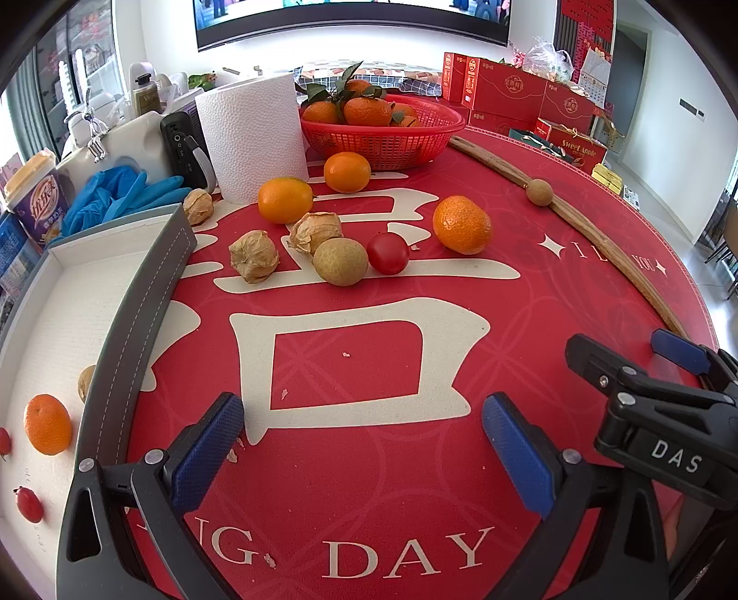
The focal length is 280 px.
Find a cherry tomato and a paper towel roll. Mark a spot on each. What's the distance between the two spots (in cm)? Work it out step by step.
Cherry tomato: pixel (388, 250), depth ≈ 14.2 cm
Paper towel roll: pixel (252, 130), depth ≈ 15.6 cm
Offset in the image plane ≈ 13.1 cm
Depth offset = 15.6 - 14.2 = 1.4 cm
Total distance = √(offset in the image plane² + depth offset²) = √(13.1² + 1.4²) = 13.2 cm
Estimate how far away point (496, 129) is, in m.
1.048
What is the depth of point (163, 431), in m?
0.100
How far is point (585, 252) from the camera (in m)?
0.175
